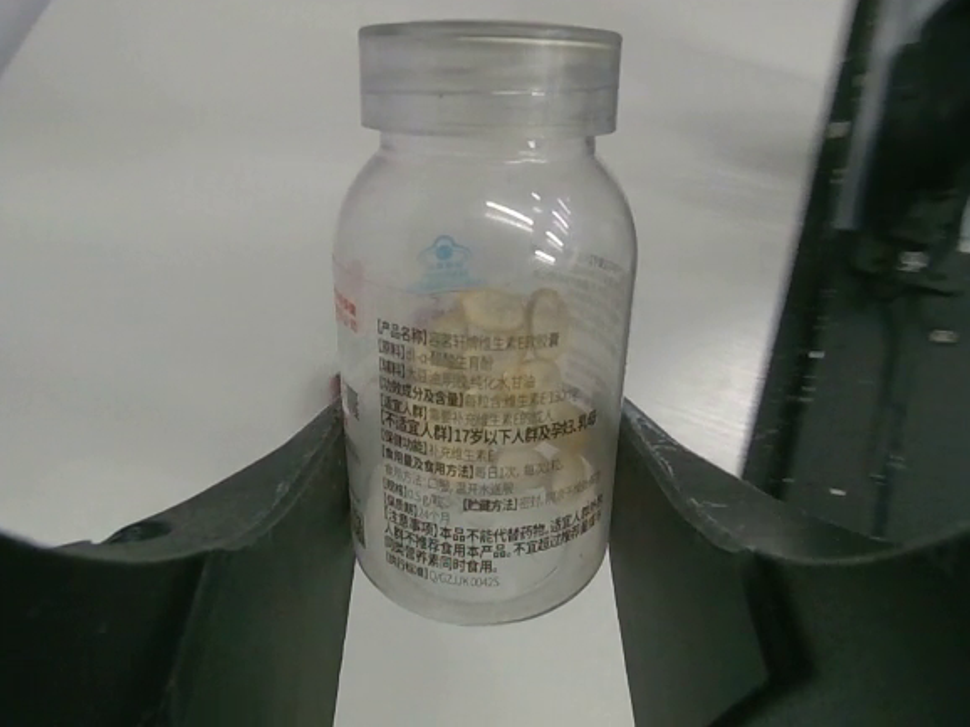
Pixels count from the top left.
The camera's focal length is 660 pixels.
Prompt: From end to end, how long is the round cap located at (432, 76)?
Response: close to 37 millimeters

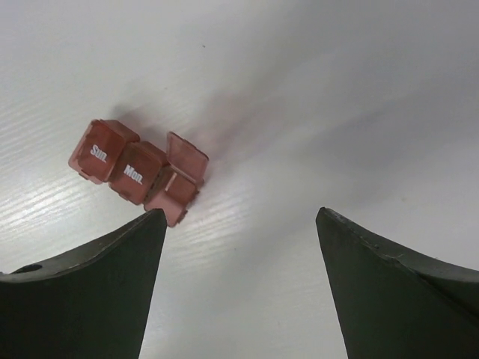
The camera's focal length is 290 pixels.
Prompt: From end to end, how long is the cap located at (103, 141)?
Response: close to 44 millimeters

